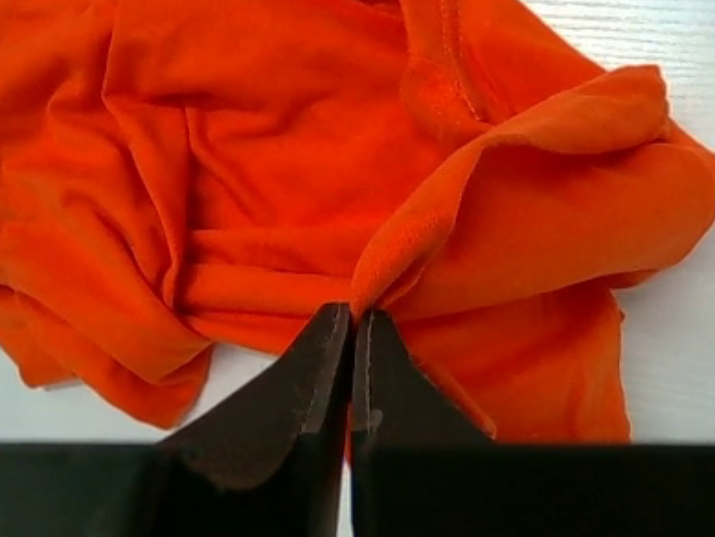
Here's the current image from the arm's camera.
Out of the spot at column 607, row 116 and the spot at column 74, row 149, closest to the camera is the spot at column 607, row 116.
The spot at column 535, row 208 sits twenty-one centimetres from the camera.
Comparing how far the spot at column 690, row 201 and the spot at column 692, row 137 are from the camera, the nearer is the spot at column 690, row 201.
